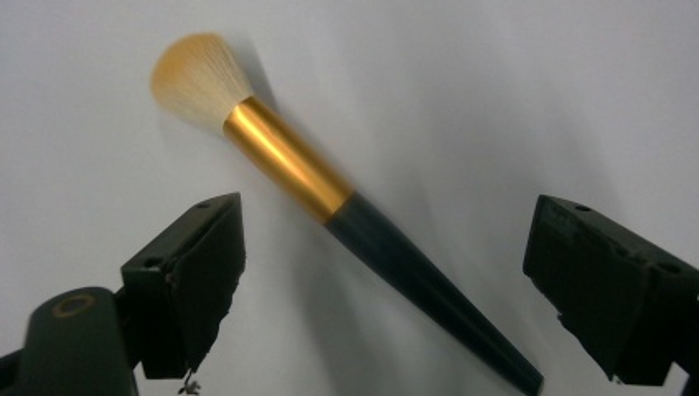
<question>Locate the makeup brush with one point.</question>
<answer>column 330, row 198</answer>
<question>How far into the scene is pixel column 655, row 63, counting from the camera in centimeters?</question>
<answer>14.2 centimetres</answer>
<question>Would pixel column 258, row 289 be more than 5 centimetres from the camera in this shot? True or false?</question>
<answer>true</answer>
